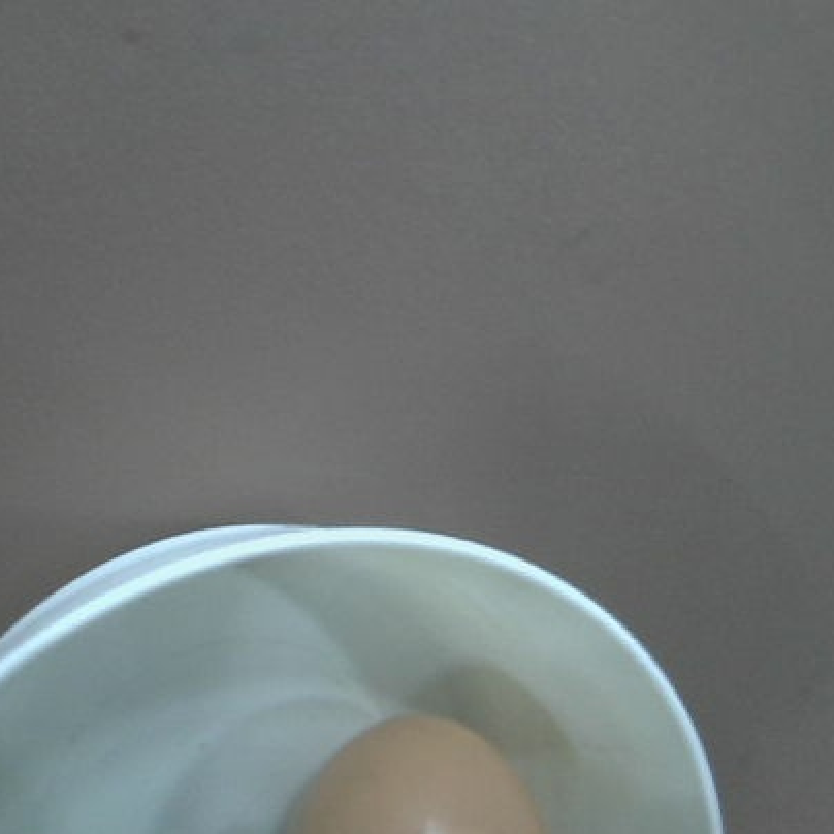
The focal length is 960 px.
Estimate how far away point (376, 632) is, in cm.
16.6
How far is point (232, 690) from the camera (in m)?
0.161
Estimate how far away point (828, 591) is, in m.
0.201
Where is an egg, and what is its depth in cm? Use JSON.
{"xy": [420, 810], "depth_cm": 14.7}
